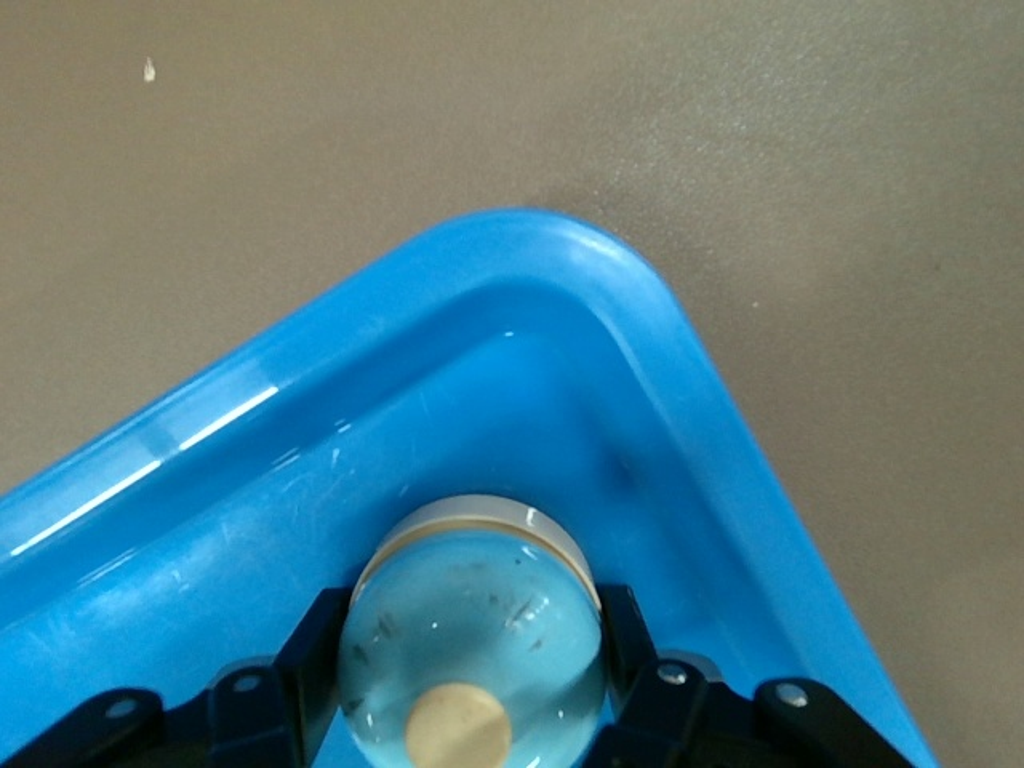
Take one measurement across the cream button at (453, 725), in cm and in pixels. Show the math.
Actual span ≈ 1.9 cm
Edge pixels: (407, 725), (509, 725)
Apparent span = 509 - 407 = 102 px
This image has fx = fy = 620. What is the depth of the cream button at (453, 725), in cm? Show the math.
Depth = focal length * actual span / apparent span = 620 * 1.9 / 102 = 11.5 cm
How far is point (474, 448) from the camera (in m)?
0.149
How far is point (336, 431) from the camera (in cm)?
14.8
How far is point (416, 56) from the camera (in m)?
0.143
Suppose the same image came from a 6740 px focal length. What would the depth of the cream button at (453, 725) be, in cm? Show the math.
Depth = focal length * actual span / apparent span = 6740 * 1.9 / 102 = 125.5 cm
